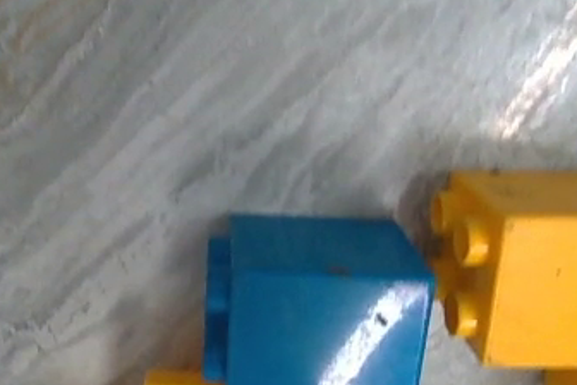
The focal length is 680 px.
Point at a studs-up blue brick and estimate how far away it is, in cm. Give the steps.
Position in the image: (320, 301)
Edges: (207, 311), (428, 321)
Span in pixels = √((428 − 207)² + (321 − 311)²) = 221 px
Real span ≈ 4.3 cm
Distance from the camera = focal length × real span / span in pixels = 680 × 4.3 / 221 = 13.2 cm
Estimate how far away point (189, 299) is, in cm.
16.1
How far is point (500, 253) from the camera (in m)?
0.124
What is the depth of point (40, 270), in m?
0.158
